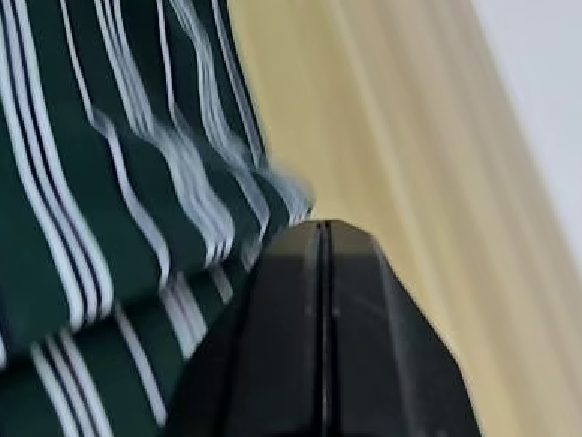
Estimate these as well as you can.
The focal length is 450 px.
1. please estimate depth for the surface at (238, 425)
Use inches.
Approximately 2.3 inches
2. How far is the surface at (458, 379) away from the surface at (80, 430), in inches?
Approximately 4.8 inches
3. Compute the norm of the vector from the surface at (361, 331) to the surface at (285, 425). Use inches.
Approximately 0.6 inches
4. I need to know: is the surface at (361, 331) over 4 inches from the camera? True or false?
False
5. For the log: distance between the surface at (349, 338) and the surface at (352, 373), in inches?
Approximately 0.2 inches
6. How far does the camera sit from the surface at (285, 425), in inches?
Approximately 2.3 inches
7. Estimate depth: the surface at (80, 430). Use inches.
Approximately 5.5 inches
